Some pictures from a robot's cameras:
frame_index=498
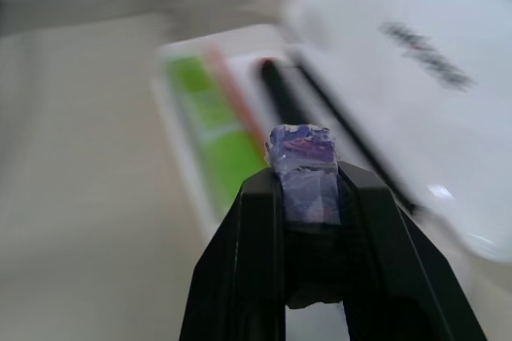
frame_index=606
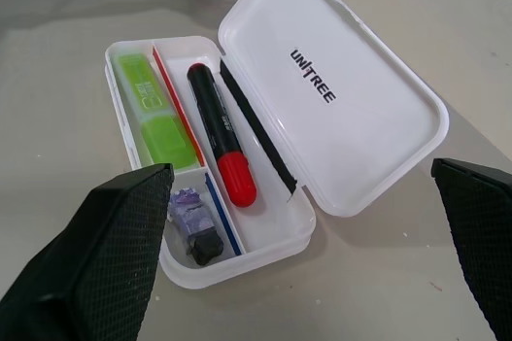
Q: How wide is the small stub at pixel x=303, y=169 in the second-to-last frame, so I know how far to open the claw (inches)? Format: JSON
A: {"answer_in": 0.5}
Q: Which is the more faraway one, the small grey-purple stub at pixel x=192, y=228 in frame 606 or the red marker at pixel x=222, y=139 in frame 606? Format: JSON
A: {"answer": "red marker"}
